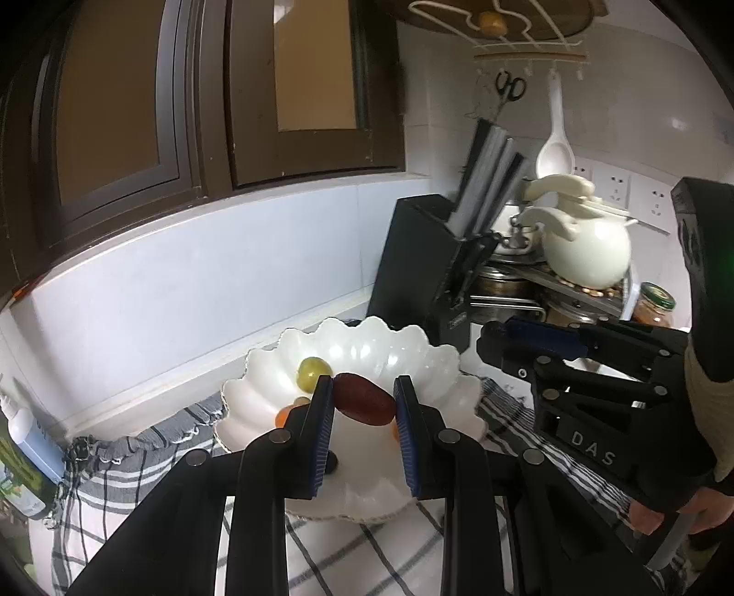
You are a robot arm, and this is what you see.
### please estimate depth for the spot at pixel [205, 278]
0.320 metres.

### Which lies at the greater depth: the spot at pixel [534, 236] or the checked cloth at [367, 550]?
The spot at pixel [534, 236].

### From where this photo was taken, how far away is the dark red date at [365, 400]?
0.114 metres.

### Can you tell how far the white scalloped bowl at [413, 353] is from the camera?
0.368 metres.

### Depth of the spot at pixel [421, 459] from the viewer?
0.069 metres.

